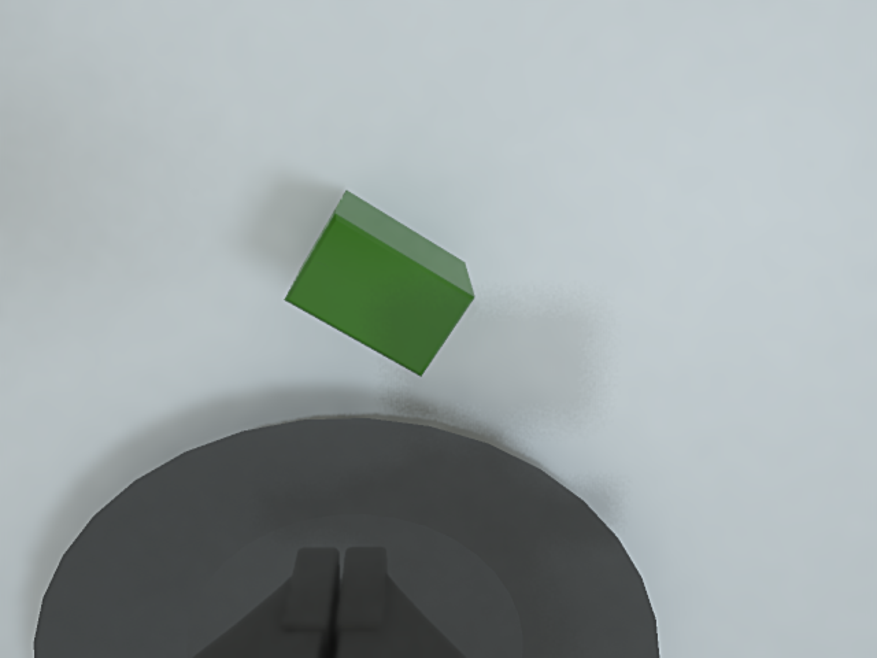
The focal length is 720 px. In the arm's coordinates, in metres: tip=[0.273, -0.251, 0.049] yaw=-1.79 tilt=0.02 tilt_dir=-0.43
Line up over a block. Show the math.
Block: pixel (383, 284)
Going straight down, the gripper lands at: (376, 314)
Offset right in the image ≈ 0.002 m
Offset up in the image ≈ 0.010 m
Image right, in the arm's axes = (cos(yaw), sin(yaw)) = (cos(-1.79), sin(-1.79)) = (-0.217, -0.976)
Image up, in the arm's axes = (-sin(yaw), cos(yaw)) = (0.976, -0.217)
Move = offset right × image right + offset up × image up = 0.002 × (-0.217, -0.976) + 0.010 × (0.976, -0.217) = (0.009, -0.004) m
Target = tip + move = (0.273, -0.251) + (0.009, -0.004) = (0.282, -0.255) m
Length of the move = √(0.009² + (-0.004)²) = 0.010 m
Already lined up (within 0.02 m)? 0.010 < 0.02, so yes
